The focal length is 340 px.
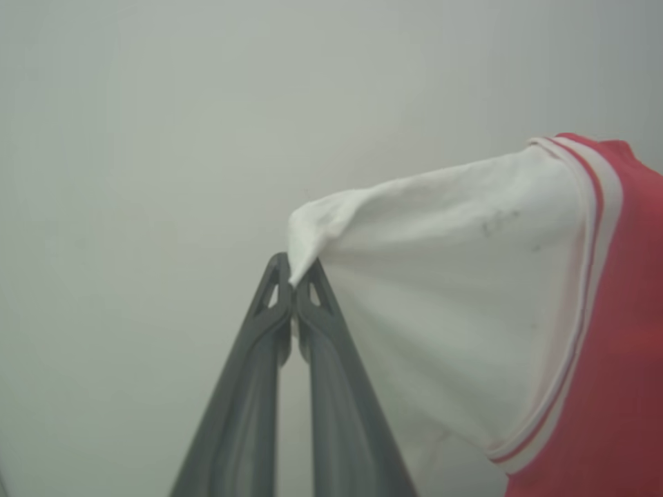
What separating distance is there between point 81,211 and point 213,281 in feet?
0.862

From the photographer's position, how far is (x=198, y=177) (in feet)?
1.940

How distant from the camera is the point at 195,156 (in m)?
0.589

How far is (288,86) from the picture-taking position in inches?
23.98

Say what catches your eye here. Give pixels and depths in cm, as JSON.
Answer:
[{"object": "pale wall", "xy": [75, 173], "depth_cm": 55.6}]

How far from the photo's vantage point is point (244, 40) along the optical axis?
1.945ft

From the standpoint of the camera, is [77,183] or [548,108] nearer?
[77,183]

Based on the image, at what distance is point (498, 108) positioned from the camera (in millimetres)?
671

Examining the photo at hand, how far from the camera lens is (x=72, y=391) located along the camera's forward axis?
57.0 centimetres

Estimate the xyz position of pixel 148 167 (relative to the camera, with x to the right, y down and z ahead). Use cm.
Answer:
(-32.6, -14.5, 57.6)

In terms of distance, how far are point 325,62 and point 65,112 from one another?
1.567ft

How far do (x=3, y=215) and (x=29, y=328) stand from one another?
0.206 metres

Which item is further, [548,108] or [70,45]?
[548,108]

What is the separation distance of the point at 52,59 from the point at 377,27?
0.589m

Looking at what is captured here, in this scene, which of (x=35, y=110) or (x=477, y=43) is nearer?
(x=35, y=110)

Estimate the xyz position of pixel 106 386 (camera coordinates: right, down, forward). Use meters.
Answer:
(-0.403, 0.250, 0.578)

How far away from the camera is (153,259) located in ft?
1.921

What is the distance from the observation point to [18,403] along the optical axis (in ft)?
1.823
